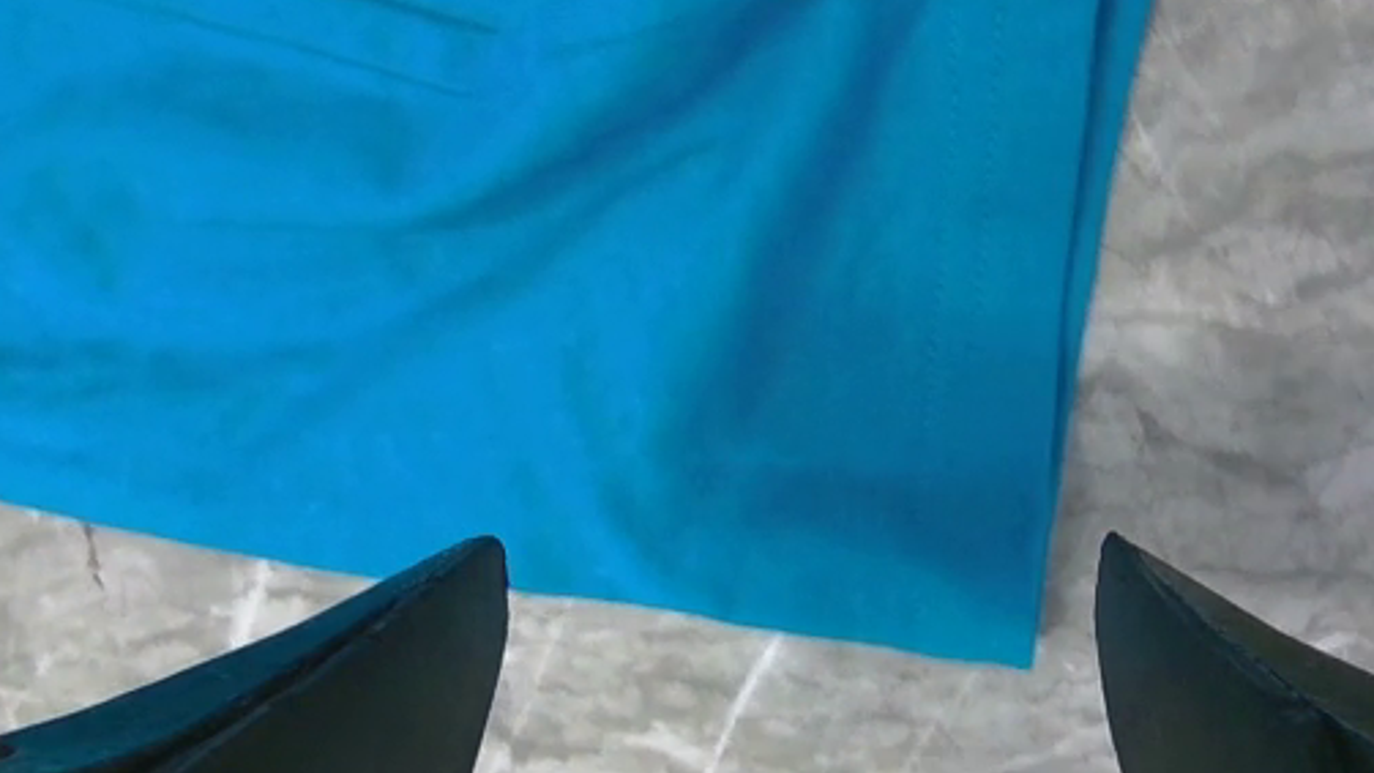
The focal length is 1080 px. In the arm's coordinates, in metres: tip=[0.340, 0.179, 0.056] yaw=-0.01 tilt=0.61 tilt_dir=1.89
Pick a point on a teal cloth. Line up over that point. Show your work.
Teal cloth: pixel (588, 173)
Spot straight below the gripper: (856, 471)
Offset right in the image ≈ -0.046 m
Offset up in the image ≈ 0.051 m
Image right, in the arm's axes = (cos(yaw), sin(yaw)) = (cos(-0.01), sin(-0.01)) = (1.000, -0.010)
Image up, in the arm's axes = (-sin(yaw), cos(yaw)) = (0.010, 1.000)
Move = offset right × image right + offset up × image up = -0.046 × (1.000, -0.010) + 0.051 × (0.010, 1.000) = (-0.045, 0.051) m
Goal = tip + move = (0.340, 0.179) + (-0.045, 0.051) = (0.295, 0.230) m
Distance to move = √((-0.045)² + 0.051²) = 0.068 m
Lined up already (within 0.02 m)? 0.068 ≥ 0.02, so no
